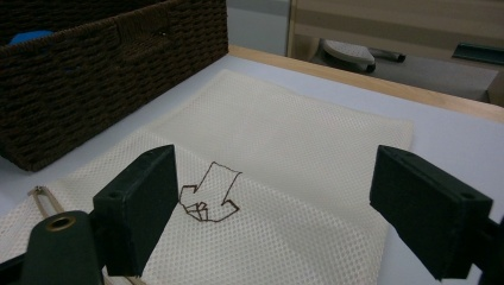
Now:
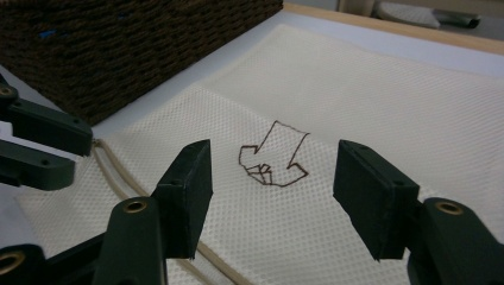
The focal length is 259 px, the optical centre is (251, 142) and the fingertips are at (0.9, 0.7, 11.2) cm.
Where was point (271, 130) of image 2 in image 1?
[209, 170]
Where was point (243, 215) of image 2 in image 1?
[180, 251]
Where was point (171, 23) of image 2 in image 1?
[119, 72]
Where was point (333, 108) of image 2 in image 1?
[264, 147]
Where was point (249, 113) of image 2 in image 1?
[189, 155]
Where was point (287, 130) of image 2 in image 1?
[222, 169]
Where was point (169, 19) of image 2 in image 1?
[116, 69]
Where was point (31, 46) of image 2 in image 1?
out of view
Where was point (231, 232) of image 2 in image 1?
[169, 267]
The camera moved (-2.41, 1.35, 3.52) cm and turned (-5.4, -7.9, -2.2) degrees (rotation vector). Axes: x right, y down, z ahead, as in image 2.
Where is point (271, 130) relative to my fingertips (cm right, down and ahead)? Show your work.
In image 1: (209, 170)
Lens distortion: small
Without the rotation = (209, 170) rotated by (5.4, 7.9, 2.2) degrees = (245, 144)
Parallax in x = 245 - 271 = -26 px
Pixels from centre = 245 - 251 = -6 px
Depth = (focal length * move right - pixels from centre * move ahead) / parallax = (259 * (-2.41) - (-6) * 3.52) / (-26) = (-624.19 - (-21.12)) / (-26) = -603.07 / (-26) = 23.2 cm
Right of the camera = (x - centre x) * depth / focal length = (271 - 251) * 23.2 / 259 = 1.8 cm
Down from the camera = (y - centre y) * depth / focal length = (130 - 142) * 23.2 / 259 = -1.1 cm
From the fingertips = (right, down, depth) - fingertips = (1.8, -1.1, 23.2) - (0.9, 0.7, 11.2) = (0.9, -1.8, 12.0) cm
Between the fingers? no
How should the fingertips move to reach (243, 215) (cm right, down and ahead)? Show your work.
In image 1: (180, 251)
Lens distortion: small
Without the rotation = (180, 251) rotated by (5.4, 7.9, 2.2) degrees = (216, 219)
Parallax in x = 216 - 243 = -27 px
Pixels from centre = 216 - 251 = -35 px
Depth = (focal length * move right - pixels from centre * move ahead) / parallax = (259 * (-2.41) - (-35) * 3.52) / (-27) = (-624.19 - (-123.2)) / (-27) = -500.99 / (-27) = 18.6 cm
Right of the camera = (x - centre x) * depth / focal length = (243 - 251) * 18.6 / 259 = -0.6 cm
Down from the camera = (y - centre y) * depth / focal length = (215 - 142) * 18.6 / 259 = 5.2 cm
From the fingertips = (right, down, depth) - fingertips = (-0.6, 5.2, 18.6) - (0.9, 0.7, 11.2) = (-1.5, 4.5, 7.4) cm
Between the fingers? no
